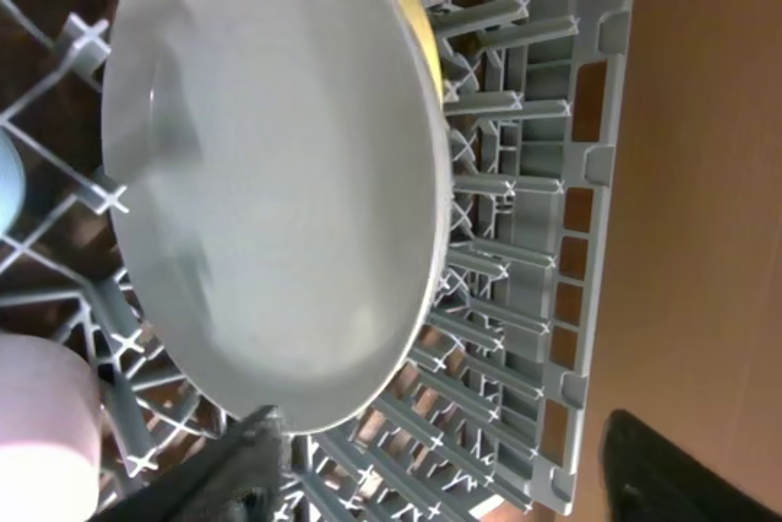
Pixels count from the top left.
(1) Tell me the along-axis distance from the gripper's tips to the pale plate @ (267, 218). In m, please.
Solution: The pale plate @ (267, 218): 0.107 m.
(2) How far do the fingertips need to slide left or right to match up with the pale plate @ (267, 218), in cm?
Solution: 6.9 cm to the left to line up with the pale plate @ (267, 218).
